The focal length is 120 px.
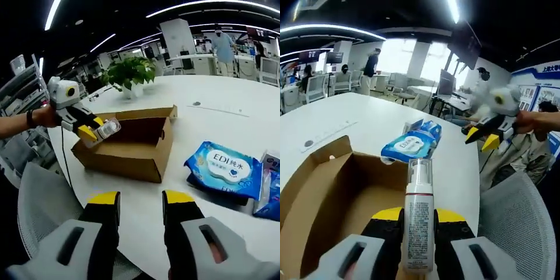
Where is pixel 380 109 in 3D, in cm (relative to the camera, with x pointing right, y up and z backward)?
(-23.9, 19.1, -71.2)

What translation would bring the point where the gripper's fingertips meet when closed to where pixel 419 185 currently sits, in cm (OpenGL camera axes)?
(0.3, 1.9, 0.8)

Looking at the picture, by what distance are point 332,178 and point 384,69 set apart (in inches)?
201.10

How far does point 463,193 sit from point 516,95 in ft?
0.984

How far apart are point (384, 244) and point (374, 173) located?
211mm

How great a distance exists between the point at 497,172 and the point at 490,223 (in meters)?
0.859

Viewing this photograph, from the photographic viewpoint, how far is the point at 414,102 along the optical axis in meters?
2.300

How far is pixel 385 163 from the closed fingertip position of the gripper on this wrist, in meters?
0.130

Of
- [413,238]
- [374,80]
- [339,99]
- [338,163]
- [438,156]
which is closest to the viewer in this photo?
[413,238]

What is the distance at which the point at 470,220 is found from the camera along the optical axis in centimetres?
23.6

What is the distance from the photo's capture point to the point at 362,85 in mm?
2974

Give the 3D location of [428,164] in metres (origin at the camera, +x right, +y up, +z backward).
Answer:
(0.009, -0.027, -0.131)

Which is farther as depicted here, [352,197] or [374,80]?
[374,80]

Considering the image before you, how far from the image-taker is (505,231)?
0.569 feet

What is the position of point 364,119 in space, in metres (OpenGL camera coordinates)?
(-0.267, 0.102, -0.552)

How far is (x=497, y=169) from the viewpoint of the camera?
967 millimetres

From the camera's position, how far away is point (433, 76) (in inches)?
156.60

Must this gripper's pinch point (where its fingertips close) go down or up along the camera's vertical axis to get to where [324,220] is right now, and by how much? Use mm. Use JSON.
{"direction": "down", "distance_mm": 60}

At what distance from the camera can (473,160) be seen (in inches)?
18.64

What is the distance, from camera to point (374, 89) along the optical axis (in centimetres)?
398.0

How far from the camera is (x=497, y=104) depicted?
0.246 m

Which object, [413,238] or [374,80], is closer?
[413,238]

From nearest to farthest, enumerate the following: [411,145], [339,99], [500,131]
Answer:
[500,131] → [411,145] → [339,99]

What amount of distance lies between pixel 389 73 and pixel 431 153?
4.679 meters

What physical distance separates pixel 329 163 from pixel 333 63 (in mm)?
3603

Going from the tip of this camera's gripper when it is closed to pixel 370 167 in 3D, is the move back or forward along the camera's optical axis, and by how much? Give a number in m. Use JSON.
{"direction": "forward", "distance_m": 0.115}

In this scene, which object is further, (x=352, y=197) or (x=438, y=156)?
(x=438, y=156)
